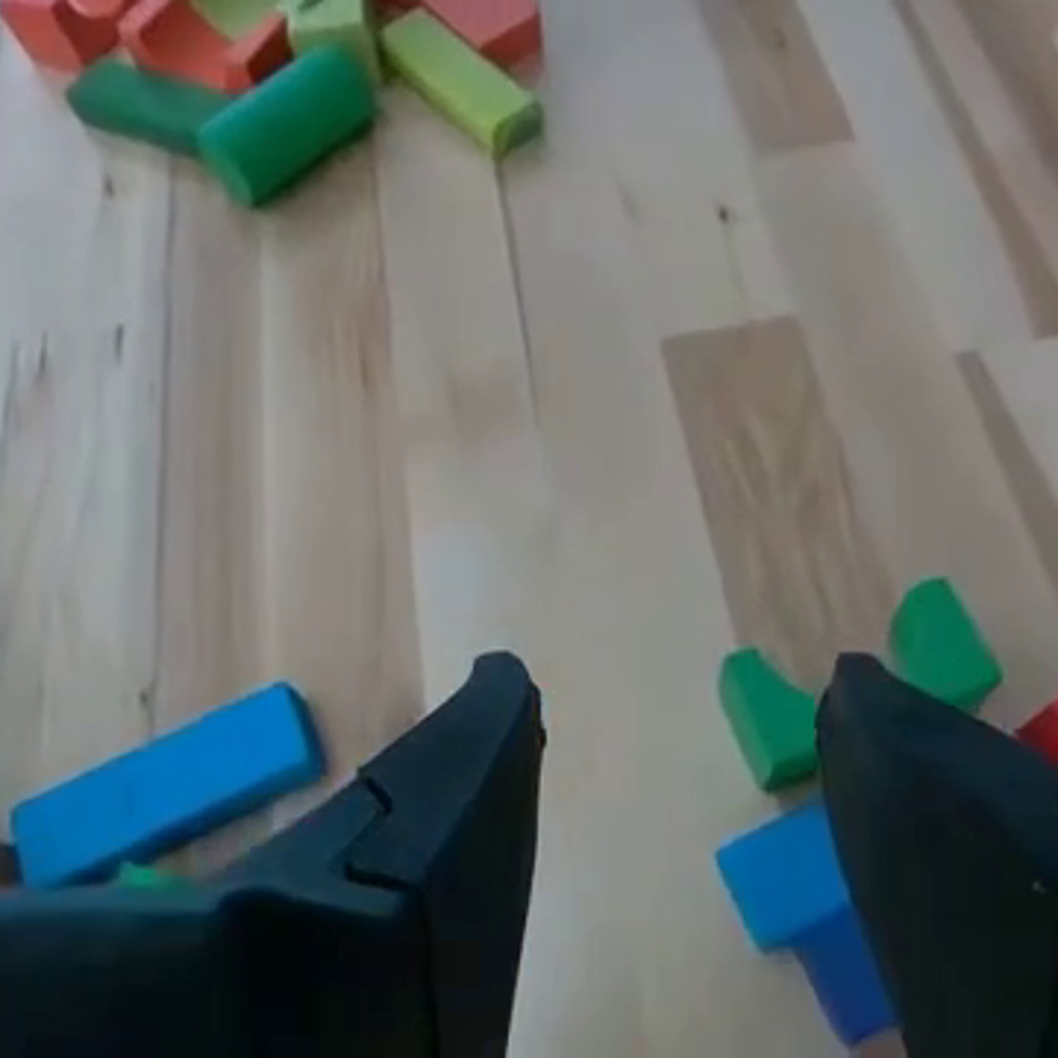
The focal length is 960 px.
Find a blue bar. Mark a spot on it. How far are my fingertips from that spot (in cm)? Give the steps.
Where the fingertips would meet: at (676, 704), depth ≈ 11.0 cm
Blue bar: at (168, 789), depth ≈ 24.1 cm
Forward = object depth − fingertip depth = 24.1 − 11.0 = 13.1 cm
Right of the fingertips ≈ -11.7 cm
Down from the fingertips ≈ 4.5 cm
Total distance = √(forward² + right² + down²) = √(13.1² + (-11.7)² + 4.5²) = 18.1 cm
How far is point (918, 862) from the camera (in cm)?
7.8
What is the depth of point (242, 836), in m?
0.249
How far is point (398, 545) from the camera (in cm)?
28.4
